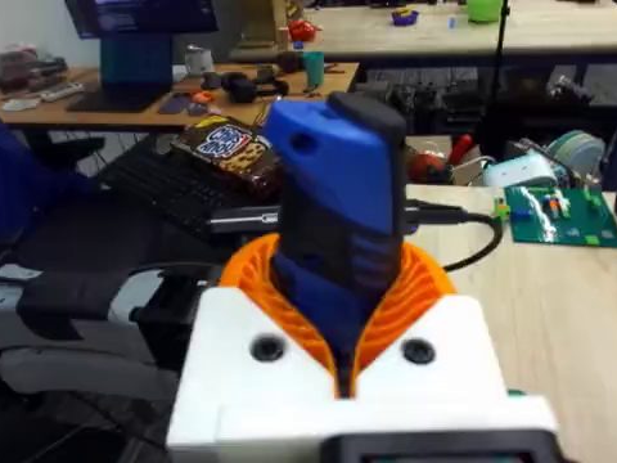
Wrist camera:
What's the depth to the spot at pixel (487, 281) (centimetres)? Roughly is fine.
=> 65
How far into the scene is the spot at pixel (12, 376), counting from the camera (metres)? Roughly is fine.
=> 0.45
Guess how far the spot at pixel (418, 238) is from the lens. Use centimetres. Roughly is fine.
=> 74
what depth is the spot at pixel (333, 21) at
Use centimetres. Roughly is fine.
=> 254
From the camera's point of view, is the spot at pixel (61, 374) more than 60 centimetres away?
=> nope
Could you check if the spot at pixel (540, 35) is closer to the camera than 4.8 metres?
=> yep
